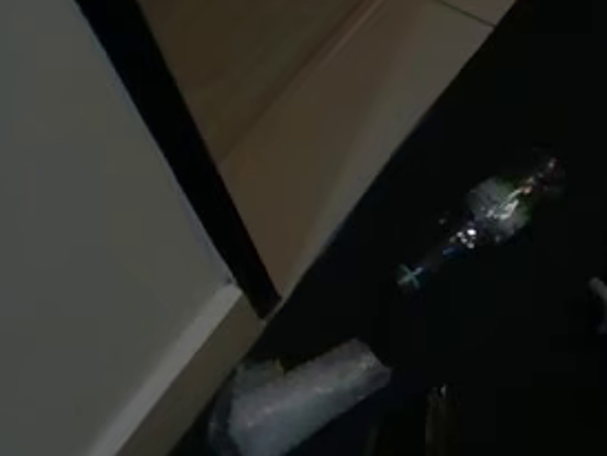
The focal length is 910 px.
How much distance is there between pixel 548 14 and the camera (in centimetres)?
104.1

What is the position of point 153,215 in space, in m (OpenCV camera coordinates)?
(-0.106, -0.008, 0.690)

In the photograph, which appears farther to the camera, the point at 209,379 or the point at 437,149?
the point at 437,149

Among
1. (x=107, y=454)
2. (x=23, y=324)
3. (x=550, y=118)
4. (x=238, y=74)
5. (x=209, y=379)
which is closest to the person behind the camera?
(x=23, y=324)

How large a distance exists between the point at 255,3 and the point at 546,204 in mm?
446

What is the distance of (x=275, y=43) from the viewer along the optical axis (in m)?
1.093

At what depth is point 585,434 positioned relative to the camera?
2.573ft

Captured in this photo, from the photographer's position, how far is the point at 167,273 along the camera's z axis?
2.435ft

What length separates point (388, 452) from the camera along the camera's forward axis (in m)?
0.103

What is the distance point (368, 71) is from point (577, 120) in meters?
0.244

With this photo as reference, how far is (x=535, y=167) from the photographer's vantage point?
889 millimetres

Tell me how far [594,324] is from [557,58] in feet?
1.089

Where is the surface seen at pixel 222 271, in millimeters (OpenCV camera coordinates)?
(-68, 39, 811)

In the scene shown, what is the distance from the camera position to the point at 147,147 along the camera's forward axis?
646mm

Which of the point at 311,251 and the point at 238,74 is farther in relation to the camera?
the point at 238,74

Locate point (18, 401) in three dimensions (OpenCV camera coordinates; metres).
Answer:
(-0.194, 0.122, 0.665)

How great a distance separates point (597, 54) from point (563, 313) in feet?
1.080

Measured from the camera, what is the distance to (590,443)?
77.9cm

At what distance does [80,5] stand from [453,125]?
53.1 centimetres

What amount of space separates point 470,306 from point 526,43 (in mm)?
340

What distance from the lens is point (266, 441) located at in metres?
0.810

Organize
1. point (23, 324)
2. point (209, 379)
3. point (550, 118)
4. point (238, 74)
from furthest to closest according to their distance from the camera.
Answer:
point (238, 74) > point (550, 118) > point (209, 379) > point (23, 324)

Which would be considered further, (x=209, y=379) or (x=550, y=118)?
(x=550, y=118)
